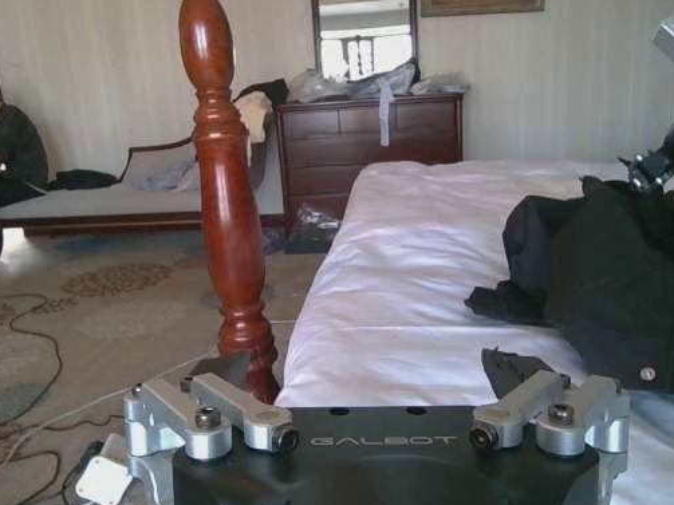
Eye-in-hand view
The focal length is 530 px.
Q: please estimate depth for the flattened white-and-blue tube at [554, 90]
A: not in the image
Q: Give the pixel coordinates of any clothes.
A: [630, 273]
